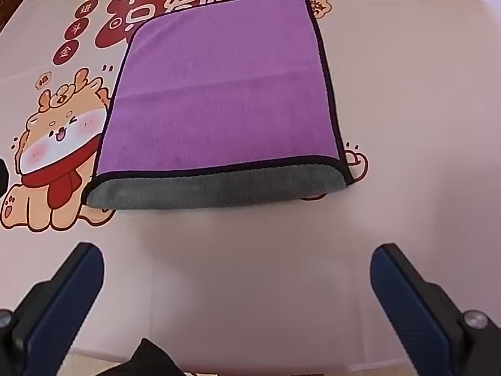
- What's the range from the camera to the towel near [224, 104]? Answer in a sentence.
- The range from the camera to the towel near [224, 104] is 41.3 cm.
- How much is the width of the towel near [224, 104]? Answer in a sentence.
- The towel near [224, 104] has a width of 29.3 cm.
